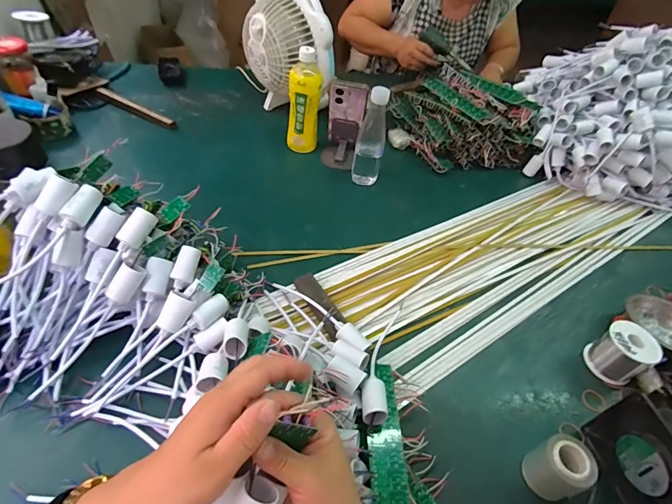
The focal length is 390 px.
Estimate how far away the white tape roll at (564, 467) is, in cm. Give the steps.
Edge pixels: (530, 488), (590, 450)
Actual size ≈ 8.1 cm
Size in the image = √((590 - 530)² + (488 - 450)²) = 71 px
Depth = focal length × actual size / size in the image = 390 × 8.1 / 71 = 44.5 cm
